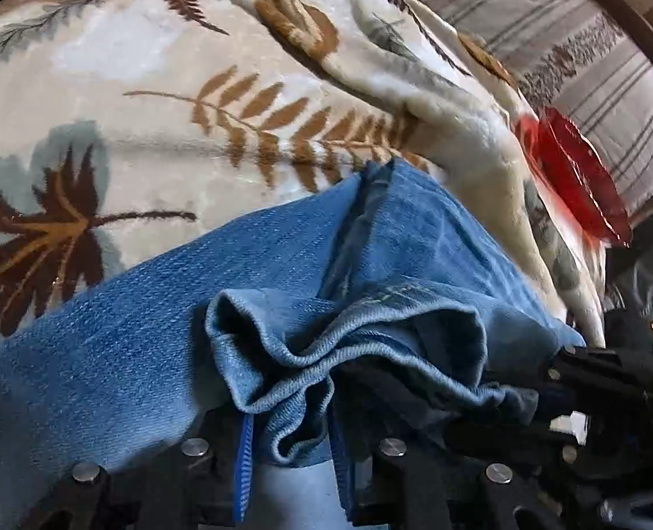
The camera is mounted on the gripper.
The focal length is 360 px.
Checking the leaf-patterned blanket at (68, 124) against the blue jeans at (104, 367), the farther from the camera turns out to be the leaf-patterned blanket.
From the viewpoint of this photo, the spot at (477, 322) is 12cm away.
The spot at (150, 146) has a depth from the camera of 15cm.
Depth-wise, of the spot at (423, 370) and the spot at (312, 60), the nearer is the spot at (423, 370).
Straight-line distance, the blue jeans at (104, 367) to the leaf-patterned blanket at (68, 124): 14cm.
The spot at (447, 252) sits 16cm from the camera.
